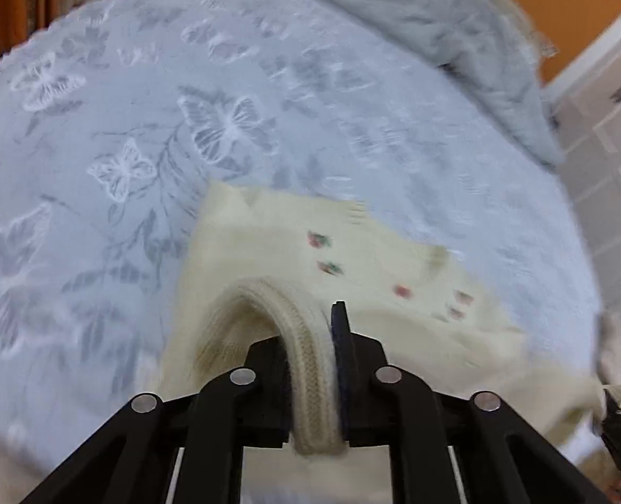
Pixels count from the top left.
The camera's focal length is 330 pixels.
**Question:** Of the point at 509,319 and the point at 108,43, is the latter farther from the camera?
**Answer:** no

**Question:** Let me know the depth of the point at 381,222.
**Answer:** ~42 centimetres

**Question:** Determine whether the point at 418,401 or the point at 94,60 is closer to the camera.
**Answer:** the point at 418,401

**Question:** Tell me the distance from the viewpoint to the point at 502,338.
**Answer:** ~41 centimetres

